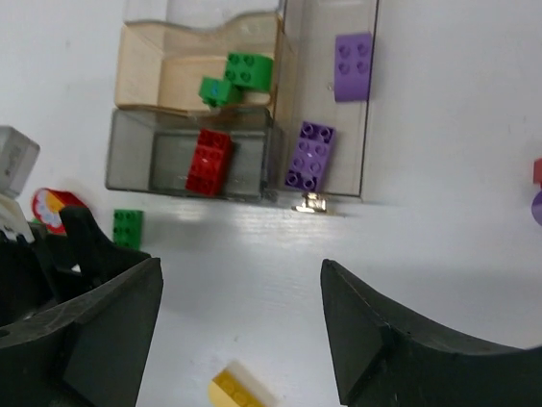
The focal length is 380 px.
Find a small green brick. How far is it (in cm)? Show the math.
Position in the image: (247, 69)
Edge pixels: (246, 88), (250, 54)
Span in pixels = √((250 - 246)² + (88 - 54)²) = 34 px
Real span ≈ 3.3 cm
Distance = focal length · real span / span in pixels = 380 · 3.3 / 34 = 36.9 cm
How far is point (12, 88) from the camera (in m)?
0.494
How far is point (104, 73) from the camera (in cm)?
44.8
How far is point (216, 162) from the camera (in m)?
0.374
